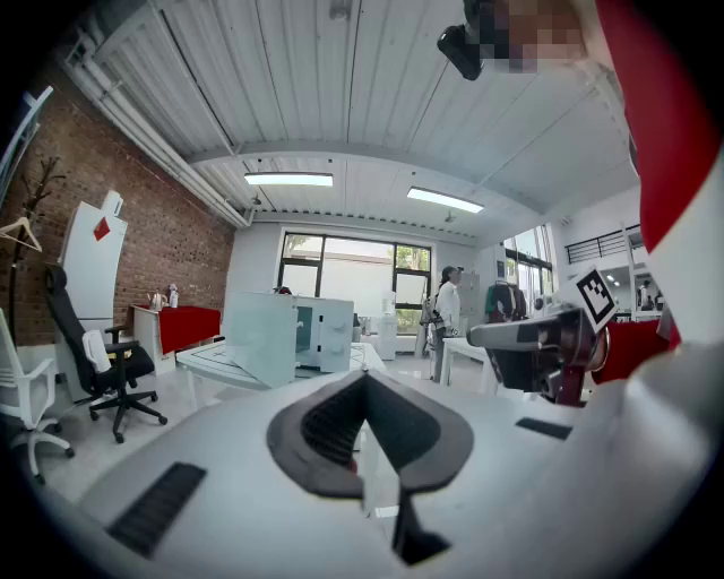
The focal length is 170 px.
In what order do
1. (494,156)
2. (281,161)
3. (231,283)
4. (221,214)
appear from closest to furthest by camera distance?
(494,156) → (281,161) → (221,214) → (231,283)

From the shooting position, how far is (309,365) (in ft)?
1.790

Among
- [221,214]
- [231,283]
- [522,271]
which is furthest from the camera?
[522,271]

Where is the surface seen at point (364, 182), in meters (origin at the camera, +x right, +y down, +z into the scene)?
(0.028, -1.649, 2.398)

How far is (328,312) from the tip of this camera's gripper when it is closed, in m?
0.447

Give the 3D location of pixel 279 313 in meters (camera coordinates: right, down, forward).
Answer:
(-0.204, 0.061, 0.393)

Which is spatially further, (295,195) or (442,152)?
(295,195)

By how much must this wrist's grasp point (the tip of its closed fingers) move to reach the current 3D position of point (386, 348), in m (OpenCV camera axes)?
(0.425, 1.069, 2.957)

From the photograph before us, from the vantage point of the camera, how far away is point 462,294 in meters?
3.305

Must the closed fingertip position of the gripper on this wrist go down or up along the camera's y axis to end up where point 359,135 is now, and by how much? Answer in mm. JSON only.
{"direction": "up", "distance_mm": 1787}

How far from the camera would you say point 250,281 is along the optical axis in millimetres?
3140

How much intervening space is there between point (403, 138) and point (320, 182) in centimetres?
112.1

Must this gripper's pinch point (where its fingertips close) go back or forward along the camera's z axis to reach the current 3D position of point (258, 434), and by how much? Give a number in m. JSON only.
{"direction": "back", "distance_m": 0.055}

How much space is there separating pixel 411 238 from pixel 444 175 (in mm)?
2031

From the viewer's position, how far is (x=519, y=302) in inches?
136.21

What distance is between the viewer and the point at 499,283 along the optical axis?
384.3 cm

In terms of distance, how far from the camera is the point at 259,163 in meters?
1.886

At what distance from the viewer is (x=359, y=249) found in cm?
384.0

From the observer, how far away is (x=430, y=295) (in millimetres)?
3982

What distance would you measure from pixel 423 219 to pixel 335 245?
202.1cm

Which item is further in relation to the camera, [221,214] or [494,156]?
[221,214]

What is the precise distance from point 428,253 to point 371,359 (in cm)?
386.2

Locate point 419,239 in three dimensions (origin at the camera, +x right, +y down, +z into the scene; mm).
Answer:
(1321, -1173, 3834)

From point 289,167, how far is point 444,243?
3629mm

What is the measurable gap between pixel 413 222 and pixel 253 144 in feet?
10.536

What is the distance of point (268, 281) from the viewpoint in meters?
3.205

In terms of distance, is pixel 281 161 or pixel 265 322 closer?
pixel 265 322
